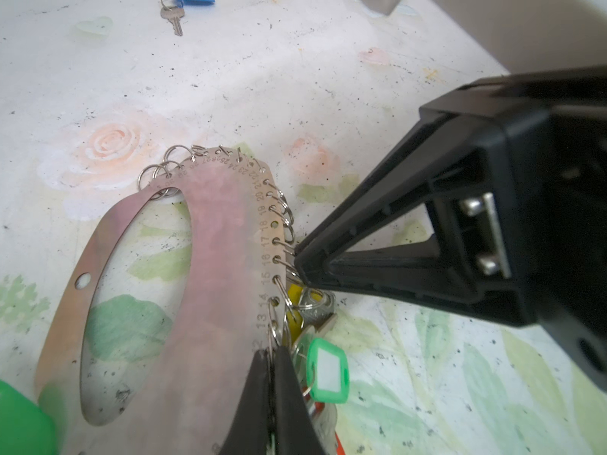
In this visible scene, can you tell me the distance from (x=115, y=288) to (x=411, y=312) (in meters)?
0.173

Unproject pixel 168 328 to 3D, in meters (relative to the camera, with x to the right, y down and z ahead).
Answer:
(-0.073, 0.050, 0.130)

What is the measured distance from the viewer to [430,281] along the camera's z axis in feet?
0.345

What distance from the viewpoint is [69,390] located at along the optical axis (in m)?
0.106

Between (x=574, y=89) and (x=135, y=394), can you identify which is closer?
(x=574, y=89)

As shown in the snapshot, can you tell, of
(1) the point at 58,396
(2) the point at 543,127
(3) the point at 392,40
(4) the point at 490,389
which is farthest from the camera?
(3) the point at 392,40

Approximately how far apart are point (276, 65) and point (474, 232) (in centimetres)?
24.2

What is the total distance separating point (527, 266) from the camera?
85 mm

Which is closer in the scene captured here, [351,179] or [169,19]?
[351,179]

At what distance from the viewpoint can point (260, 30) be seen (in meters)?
0.280

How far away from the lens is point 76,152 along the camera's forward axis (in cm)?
16.3

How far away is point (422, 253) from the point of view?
0.119 metres

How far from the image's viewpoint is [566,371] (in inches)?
6.82

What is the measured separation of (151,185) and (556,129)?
0.621 feet

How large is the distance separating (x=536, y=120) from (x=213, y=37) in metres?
0.293

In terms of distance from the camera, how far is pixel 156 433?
9.7cm

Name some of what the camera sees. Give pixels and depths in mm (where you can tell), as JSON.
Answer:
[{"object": "keyring", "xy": [217, 243]}, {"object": "keys", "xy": [172, 17], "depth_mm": 258}]

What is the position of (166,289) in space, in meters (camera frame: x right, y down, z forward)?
(-0.078, 0.033, 0.138)
